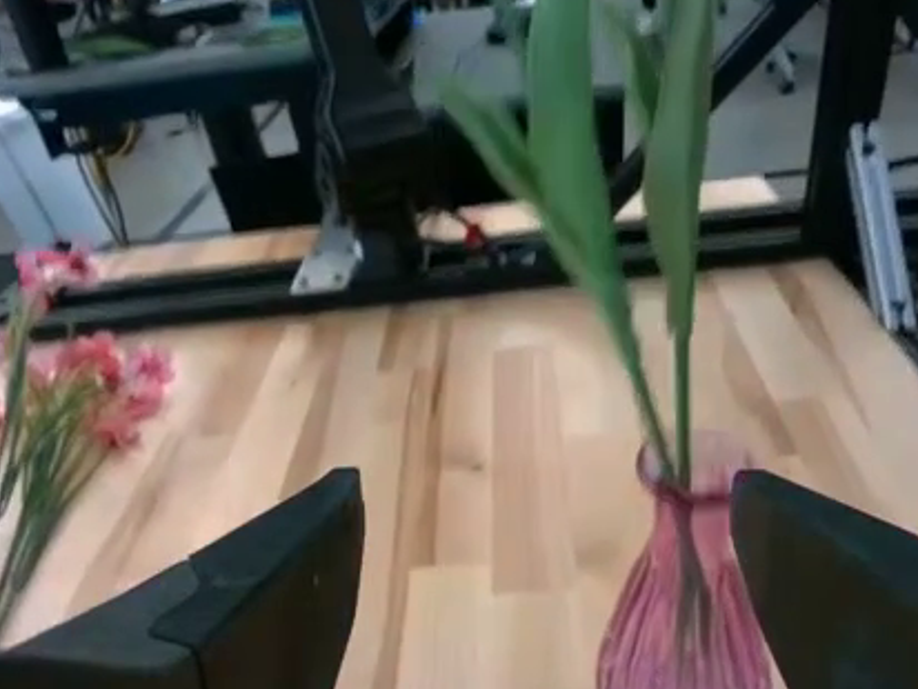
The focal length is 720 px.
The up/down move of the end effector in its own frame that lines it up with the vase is 12.9 centimetres down.
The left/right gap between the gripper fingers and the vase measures 5.9 centimetres to the right.
